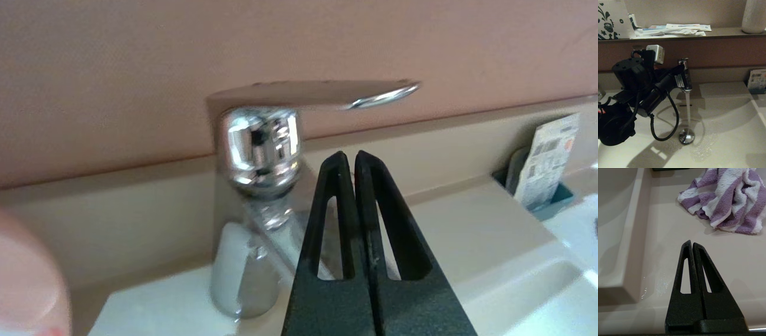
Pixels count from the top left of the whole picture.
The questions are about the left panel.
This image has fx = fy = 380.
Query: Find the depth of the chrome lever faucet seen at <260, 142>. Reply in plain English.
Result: It's 16.1 cm away.
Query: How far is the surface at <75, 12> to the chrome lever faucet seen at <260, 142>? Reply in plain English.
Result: I'd say 10.1 cm.
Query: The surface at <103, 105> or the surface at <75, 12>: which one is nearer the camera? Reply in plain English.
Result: I'd say the surface at <75, 12>.
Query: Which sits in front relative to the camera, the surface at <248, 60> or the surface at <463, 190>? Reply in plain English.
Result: The surface at <248, 60> is closer.
